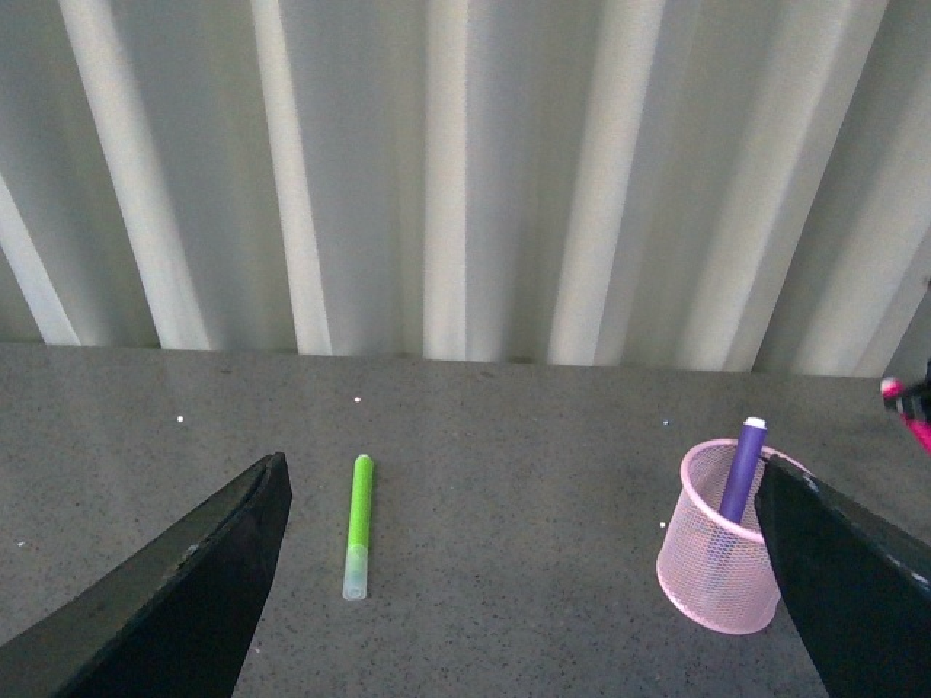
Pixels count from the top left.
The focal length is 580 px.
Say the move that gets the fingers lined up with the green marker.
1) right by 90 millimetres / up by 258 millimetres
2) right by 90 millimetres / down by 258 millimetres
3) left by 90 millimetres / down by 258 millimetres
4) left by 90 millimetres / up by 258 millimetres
3)
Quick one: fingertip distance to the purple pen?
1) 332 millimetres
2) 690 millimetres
1)
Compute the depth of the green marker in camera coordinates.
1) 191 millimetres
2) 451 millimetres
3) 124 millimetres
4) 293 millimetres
2)
